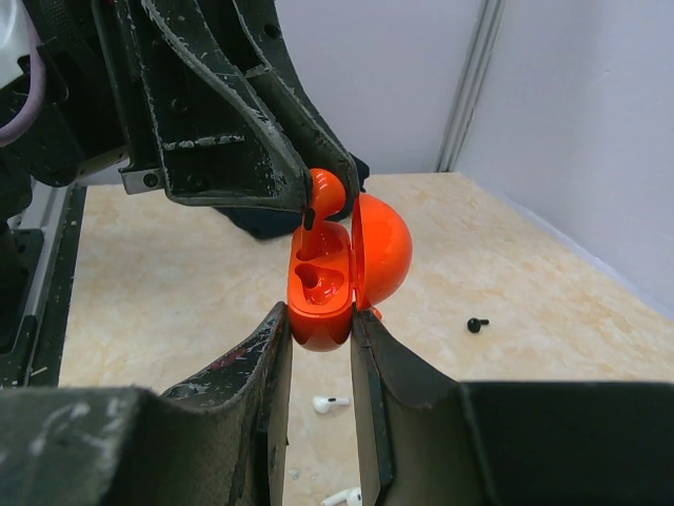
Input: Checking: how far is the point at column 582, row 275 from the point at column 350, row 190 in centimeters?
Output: The point at column 582, row 275 and the point at column 350, row 190 sit about 59.7 cm from each other.
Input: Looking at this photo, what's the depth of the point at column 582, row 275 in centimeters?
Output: The estimated depth of the point at column 582, row 275 from the camera is 60.7 cm.
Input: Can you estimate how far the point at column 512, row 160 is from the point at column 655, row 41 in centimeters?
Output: The direct distance between the point at column 655, row 41 and the point at column 512, row 160 works out to 28.4 cm.
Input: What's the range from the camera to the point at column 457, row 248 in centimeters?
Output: The camera is separated from the point at column 457, row 248 by 62.0 cm.
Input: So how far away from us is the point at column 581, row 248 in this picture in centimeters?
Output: As far as I can tell, the point at column 581, row 248 is 66.9 cm from the camera.
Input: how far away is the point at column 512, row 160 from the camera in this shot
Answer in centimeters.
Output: The point at column 512, row 160 has a depth from the camera of 79.1 cm.
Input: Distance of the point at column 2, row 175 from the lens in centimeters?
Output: The estimated depth of the point at column 2, row 175 from the camera is 34.6 cm.
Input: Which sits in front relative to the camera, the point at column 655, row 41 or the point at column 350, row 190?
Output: The nearer to the camera, of the point at column 655, row 41 and the point at column 350, row 190, is the point at column 350, row 190.
